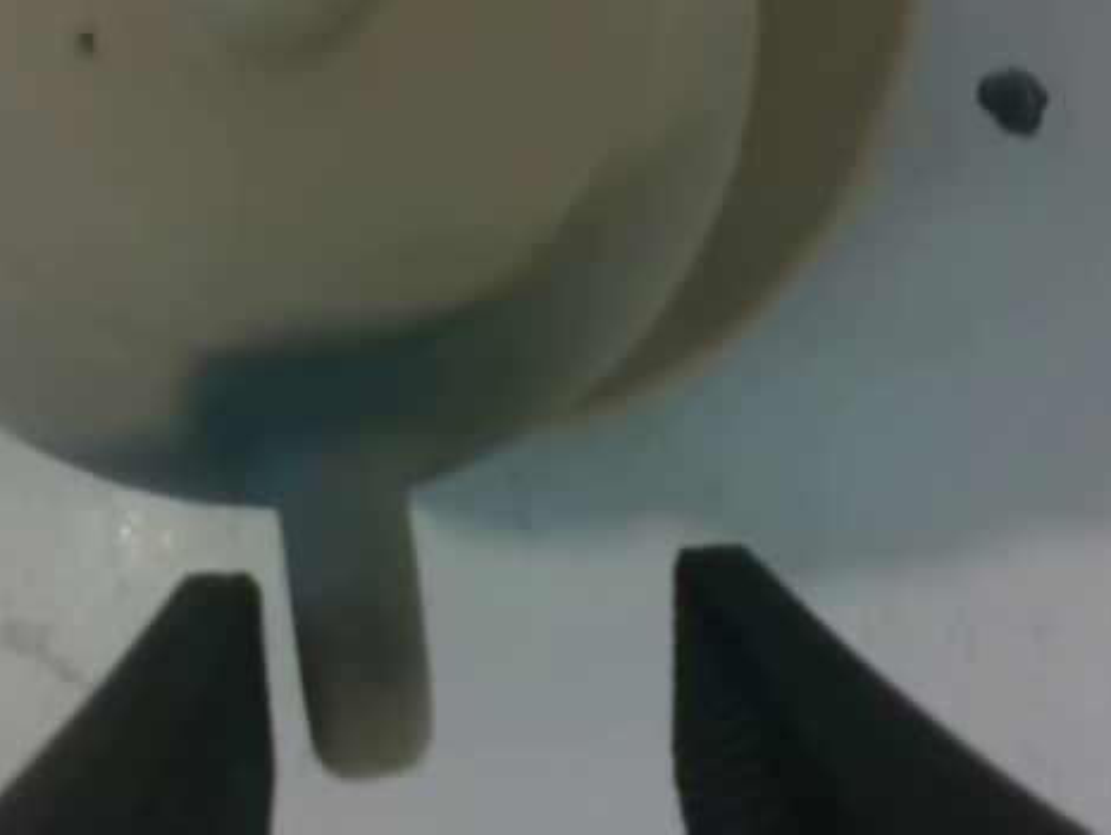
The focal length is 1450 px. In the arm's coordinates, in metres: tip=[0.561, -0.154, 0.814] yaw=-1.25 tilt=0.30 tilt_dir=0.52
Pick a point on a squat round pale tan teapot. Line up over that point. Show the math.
Squat round pale tan teapot: at (230, 94)
Going straight down, the gripper lands at: (435, 449)
Gap right in the image ≈ -0.016 m
Gap up in the image ≈ 0.043 m
Image right, in the arm's axes = (cos(yaw), sin(yaw)) = (cos(-1.25), sin(-1.25)) = (0.315, -0.949)
Image up, in the arm's axes = (-sin(yaw), cos(yaw)) = (0.949, 0.315)
Move = gap right · image right + gap up · image up = -0.016 · (0.315, -0.949) + 0.043 · (0.949, 0.315) = (0.036, 0.029) m
Target = tip + move = (0.561, -0.154) + (0.036, 0.029) = (0.597, -0.125) m
Length of the move = √(0.036² + 0.029²) = 0.046 m
Lined up to begin with (within 0.02 m)? 0.046 ≥ 0.02, so no
